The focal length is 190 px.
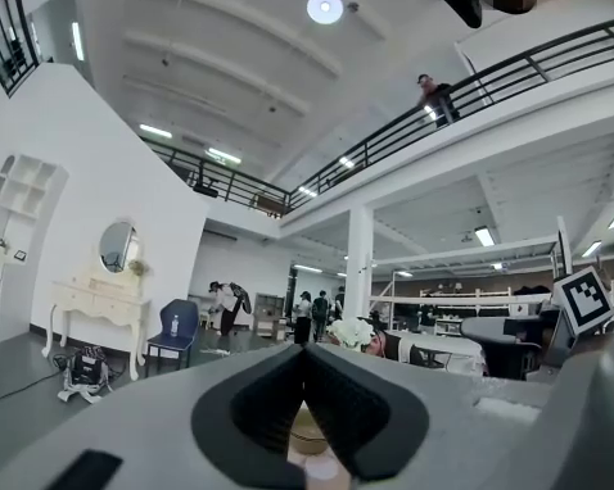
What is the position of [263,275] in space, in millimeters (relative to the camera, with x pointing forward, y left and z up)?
(5017, 1135, -800)

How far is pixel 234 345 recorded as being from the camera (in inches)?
124.91

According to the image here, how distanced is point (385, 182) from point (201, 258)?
406.2cm

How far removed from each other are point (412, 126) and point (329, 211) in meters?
1.910

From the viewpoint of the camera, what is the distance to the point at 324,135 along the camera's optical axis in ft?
14.196

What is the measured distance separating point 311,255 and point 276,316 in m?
1.901

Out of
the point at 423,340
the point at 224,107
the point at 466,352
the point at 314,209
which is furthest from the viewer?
the point at 224,107

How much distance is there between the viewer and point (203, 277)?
162.05 inches

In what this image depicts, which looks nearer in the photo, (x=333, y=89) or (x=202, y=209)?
(x=202, y=209)

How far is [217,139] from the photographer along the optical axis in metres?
5.976

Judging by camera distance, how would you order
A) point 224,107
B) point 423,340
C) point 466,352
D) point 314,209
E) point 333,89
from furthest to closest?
point 224,107 → point 333,89 → point 314,209 → point 423,340 → point 466,352

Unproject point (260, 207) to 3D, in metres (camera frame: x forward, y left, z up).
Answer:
(4.543, 1.125, 0.914)

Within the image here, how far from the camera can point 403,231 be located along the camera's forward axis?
367.3cm

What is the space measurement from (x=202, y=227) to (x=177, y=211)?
0.368 metres

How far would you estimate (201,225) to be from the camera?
2267mm

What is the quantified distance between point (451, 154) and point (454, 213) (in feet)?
5.047

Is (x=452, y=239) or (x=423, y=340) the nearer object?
(x=423, y=340)

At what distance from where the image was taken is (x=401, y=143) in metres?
2.707

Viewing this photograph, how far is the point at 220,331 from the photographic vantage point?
3830 millimetres

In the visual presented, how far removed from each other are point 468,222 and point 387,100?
11.028 feet

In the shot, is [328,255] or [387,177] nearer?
[387,177]

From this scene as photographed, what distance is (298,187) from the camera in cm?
463.4

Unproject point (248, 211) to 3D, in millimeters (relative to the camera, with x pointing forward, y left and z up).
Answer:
(4096, 1273, 745)
